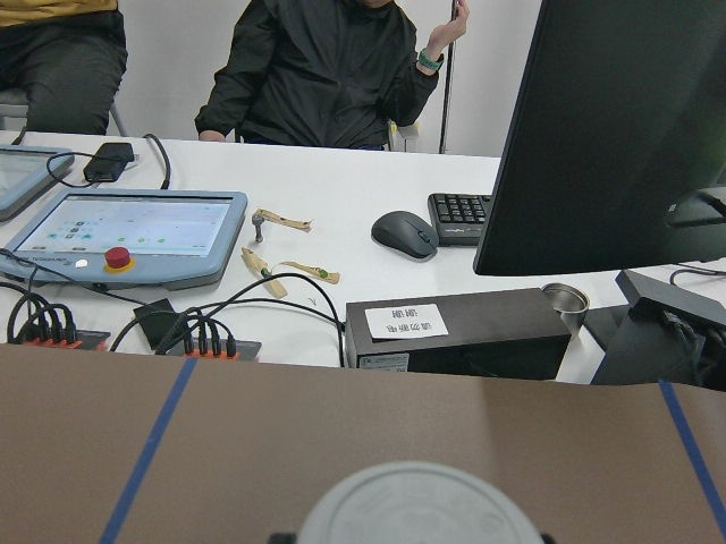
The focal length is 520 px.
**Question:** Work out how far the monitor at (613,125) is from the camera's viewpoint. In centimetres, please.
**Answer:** 41.4 cm

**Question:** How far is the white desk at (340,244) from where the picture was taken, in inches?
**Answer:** 30.8 in

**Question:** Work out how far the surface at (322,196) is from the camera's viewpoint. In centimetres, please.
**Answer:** 89.6 cm

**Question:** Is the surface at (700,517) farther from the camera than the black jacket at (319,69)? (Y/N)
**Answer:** N

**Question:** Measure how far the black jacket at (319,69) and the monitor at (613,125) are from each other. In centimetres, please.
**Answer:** 117.2 cm

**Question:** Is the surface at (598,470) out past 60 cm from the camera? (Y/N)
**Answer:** N

